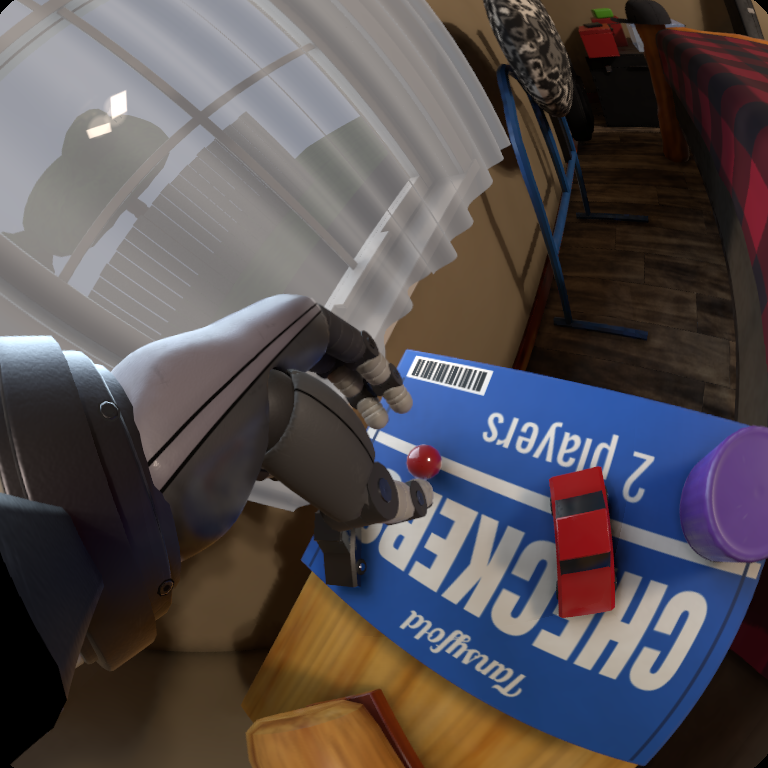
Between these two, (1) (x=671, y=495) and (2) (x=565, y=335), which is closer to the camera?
(1) (x=671, y=495)

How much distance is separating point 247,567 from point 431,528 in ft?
1.078

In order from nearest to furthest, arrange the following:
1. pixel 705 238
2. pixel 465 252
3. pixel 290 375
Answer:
pixel 290 375
pixel 465 252
pixel 705 238

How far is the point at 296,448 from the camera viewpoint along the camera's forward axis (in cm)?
7.6

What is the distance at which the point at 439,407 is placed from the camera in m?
0.215

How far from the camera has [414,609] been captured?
0.158 metres

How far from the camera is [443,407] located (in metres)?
0.213

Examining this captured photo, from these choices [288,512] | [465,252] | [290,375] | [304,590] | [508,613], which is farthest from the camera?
[465,252]

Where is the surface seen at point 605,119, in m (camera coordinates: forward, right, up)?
(1.067, 1.260, 1.505)

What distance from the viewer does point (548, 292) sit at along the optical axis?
0.949 meters

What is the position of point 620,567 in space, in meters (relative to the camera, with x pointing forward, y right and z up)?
(0.109, 0.115, -0.089)

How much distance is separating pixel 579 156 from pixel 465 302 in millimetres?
1412

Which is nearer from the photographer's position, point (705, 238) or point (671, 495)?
point (671, 495)

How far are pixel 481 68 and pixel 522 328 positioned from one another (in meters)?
0.741

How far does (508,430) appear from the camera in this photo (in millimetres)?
180

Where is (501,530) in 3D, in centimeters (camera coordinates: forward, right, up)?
(15.5, 6.4, -8.0)

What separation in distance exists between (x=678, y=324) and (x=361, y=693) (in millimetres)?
1071

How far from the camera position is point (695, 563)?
0.084 meters

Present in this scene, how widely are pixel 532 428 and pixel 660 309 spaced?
0.937 m

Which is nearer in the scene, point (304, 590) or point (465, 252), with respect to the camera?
point (304, 590)

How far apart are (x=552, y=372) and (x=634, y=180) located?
104.5 centimetres

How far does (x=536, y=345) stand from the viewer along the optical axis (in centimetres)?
90.7

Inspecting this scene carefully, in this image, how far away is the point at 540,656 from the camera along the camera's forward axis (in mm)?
107
